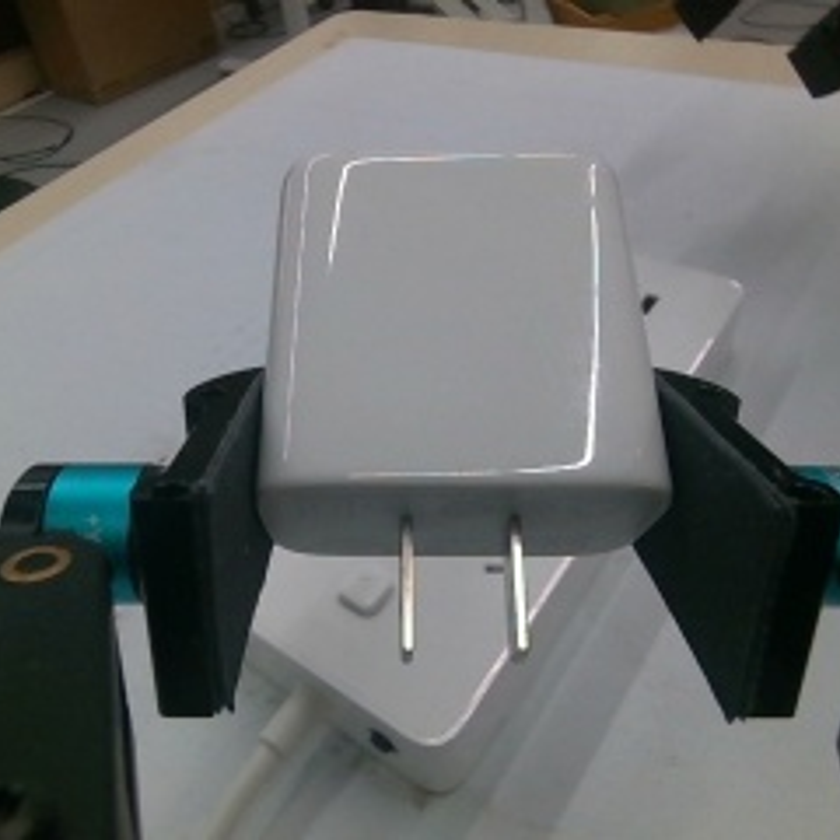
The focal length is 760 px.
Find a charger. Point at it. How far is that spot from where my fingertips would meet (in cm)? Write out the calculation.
Where the fingertips would meet: pixel (450, 470), depth ≈ 11.4 cm
Charger: pixel (463, 432), depth ≈ 8.7 cm
Forward = object depth − fingertip depth = 8.7 − 11.4 = -2.7 cm
Right of the fingertips ≈ -0.1 cm
Down from the fingertips ≈ -0.6 cm
Straight-line distance = √(forward² + right² + down²) = √((-2.7)² + (-0.1)² + (-0.6)²) = 2.8 cm
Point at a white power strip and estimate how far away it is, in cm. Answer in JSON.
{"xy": [425, 708], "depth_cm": 18.6}
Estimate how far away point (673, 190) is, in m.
0.399
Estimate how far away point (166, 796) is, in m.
0.207
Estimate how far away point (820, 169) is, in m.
0.397
